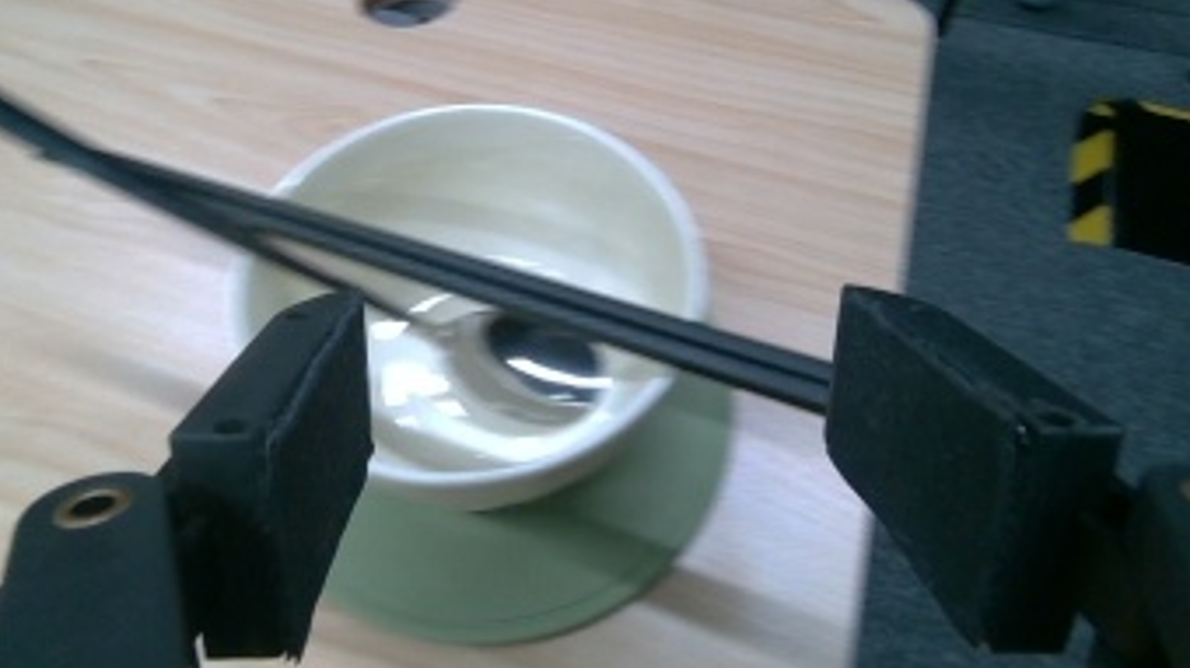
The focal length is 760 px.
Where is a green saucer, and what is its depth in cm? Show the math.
Position in the image: (502, 575)
Edge pixels: (342, 606), (724, 469)
Span in the image = √((724 − 342)² + (606 − 469)²) = 406 px
Real span ≈ 11.9 cm
Depth = focal length × real span ÷ span in the image = 760 × 11.9 ÷ 406 = 22.3 cm
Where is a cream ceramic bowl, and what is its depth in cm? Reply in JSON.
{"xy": [505, 183], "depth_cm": 24.4}
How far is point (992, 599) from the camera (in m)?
0.069
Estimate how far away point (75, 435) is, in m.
0.248
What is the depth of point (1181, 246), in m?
1.089
